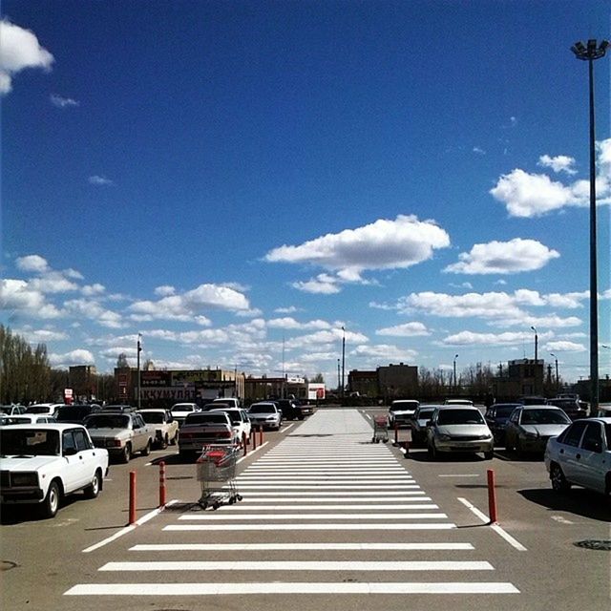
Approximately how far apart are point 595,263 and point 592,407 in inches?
208

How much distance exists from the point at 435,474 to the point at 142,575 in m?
12.3

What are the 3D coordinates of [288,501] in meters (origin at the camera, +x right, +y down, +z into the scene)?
(-0.33, 3.87, 15.09)

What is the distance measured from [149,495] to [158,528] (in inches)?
172

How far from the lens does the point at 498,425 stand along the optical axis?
3072 cm

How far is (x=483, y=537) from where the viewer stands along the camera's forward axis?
1102cm

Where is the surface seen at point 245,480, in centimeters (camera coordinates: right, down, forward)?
(-148, 434, 1897)

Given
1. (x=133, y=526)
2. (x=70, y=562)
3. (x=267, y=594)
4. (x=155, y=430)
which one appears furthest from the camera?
(x=155, y=430)

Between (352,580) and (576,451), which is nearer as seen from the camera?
(352,580)

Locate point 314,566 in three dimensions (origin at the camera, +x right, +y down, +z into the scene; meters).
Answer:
(0.11, 3.13, 9.17)

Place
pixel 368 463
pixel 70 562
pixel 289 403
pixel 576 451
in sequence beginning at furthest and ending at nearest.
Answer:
pixel 289 403 > pixel 368 463 > pixel 576 451 > pixel 70 562

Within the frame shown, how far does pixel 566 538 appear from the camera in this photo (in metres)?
10.8

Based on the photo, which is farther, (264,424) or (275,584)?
(264,424)

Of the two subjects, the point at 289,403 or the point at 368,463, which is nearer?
the point at 368,463

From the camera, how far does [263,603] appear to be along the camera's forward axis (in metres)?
7.48

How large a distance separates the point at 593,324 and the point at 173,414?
997 inches

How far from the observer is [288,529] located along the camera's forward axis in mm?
11922

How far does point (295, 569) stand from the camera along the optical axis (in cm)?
902

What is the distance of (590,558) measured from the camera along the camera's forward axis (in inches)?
376

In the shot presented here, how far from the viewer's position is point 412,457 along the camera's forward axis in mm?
24828

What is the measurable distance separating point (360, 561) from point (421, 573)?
0.93m

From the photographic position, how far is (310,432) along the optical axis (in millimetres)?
39719

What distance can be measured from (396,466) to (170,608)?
1543 centimetres
